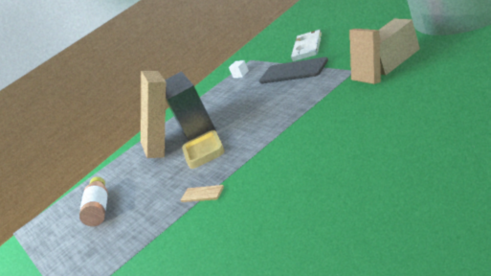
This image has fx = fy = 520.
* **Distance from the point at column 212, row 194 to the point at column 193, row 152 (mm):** 159
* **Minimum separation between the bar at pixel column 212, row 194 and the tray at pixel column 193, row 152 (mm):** 65
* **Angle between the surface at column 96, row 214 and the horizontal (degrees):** 90
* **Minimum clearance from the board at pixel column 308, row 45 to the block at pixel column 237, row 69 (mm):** 113
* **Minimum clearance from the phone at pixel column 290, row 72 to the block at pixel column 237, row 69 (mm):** 67
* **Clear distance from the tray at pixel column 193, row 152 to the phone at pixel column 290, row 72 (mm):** 193
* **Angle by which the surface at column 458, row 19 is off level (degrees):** 89
